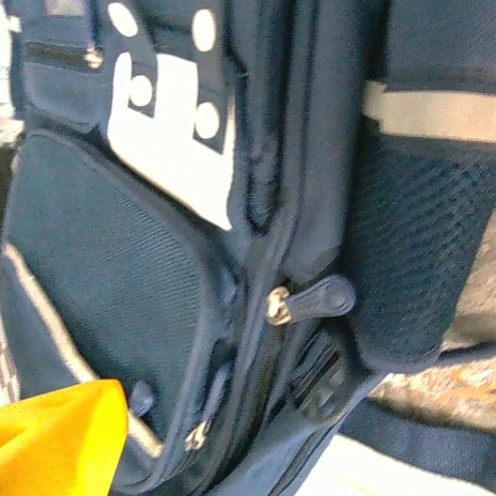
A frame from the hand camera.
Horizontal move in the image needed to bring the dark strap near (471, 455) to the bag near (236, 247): left.
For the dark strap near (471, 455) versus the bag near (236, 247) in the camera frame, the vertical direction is down.
